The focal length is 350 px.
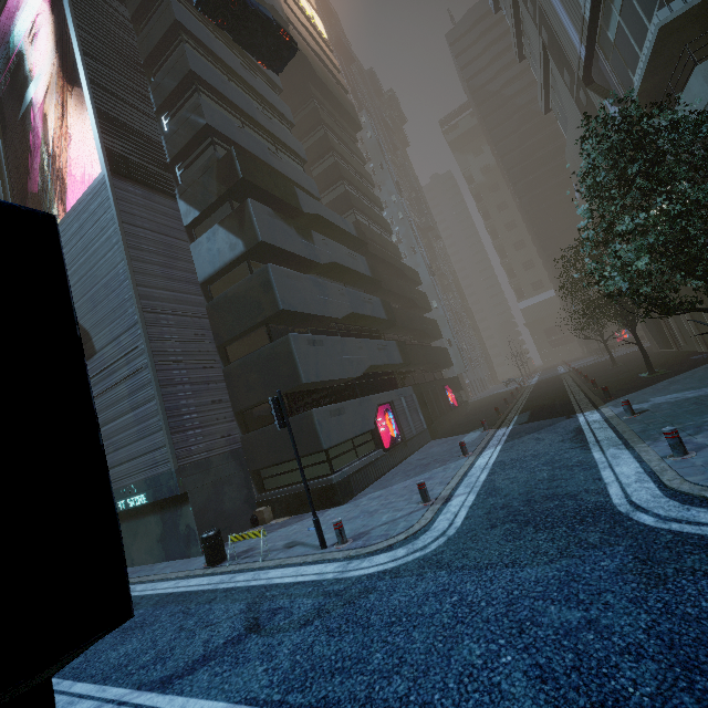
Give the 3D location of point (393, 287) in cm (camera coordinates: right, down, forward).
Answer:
(310, -529, 2798)

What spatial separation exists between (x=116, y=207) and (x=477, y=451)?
55.5 ft

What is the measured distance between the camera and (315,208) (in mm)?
19719

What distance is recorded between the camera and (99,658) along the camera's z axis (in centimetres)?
673

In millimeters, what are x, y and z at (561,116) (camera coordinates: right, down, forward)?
(17670, -20214, 30156)

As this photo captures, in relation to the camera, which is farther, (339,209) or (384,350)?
(339,209)

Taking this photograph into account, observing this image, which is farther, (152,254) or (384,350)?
(384,350)

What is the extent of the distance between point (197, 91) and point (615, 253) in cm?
1870

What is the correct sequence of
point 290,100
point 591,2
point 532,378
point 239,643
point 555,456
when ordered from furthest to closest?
point 532,378, point 290,100, point 591,2, point 555,456, point 239,643

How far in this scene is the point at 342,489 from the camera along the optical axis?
12578 mm

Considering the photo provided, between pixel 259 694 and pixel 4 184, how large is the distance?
2664 cm

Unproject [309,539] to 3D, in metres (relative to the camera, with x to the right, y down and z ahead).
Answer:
(-1.23, 5.07, 9.69)

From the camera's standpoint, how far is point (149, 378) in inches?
503

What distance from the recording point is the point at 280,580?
7605 mm

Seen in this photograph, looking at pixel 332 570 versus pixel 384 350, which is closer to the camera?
pixel 332 570

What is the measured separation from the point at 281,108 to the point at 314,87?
43.7 feet

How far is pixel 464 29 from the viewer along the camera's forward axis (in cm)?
7019

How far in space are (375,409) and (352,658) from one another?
12.7 metres

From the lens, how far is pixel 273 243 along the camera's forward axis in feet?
48.5

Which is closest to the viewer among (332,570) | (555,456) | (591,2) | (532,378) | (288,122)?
(332,570)

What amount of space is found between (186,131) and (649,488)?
20.8 m

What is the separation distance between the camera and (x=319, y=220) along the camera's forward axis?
20438 mm

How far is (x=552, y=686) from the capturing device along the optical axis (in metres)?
3.11
